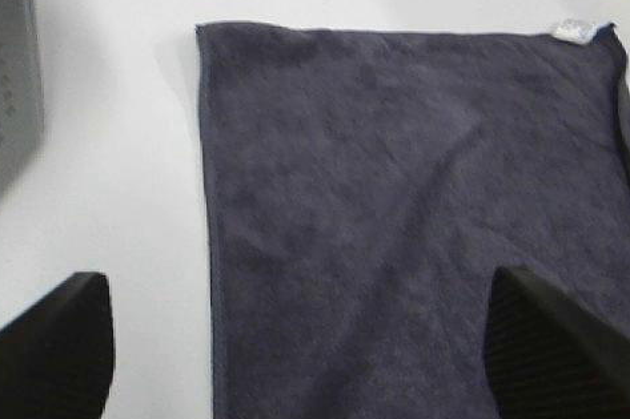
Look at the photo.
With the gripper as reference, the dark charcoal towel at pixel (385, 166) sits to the right.
